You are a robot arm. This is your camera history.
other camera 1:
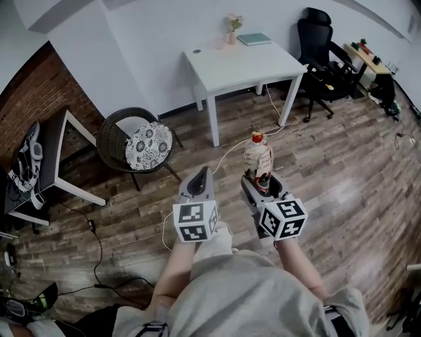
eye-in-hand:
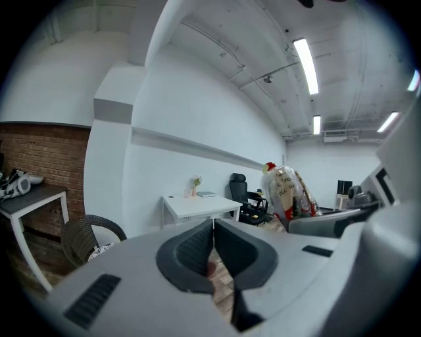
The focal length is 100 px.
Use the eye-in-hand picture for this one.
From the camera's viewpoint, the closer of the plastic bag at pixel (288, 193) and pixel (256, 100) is the plastic bag at pixel (288, 193).
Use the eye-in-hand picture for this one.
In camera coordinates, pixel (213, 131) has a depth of 1.46 meters.
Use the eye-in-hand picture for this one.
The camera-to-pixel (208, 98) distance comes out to 1.40 meters.
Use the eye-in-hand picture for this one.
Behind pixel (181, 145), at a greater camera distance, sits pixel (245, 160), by 0.85 meters.
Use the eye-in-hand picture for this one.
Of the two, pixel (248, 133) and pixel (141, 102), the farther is pixel (248, 133).
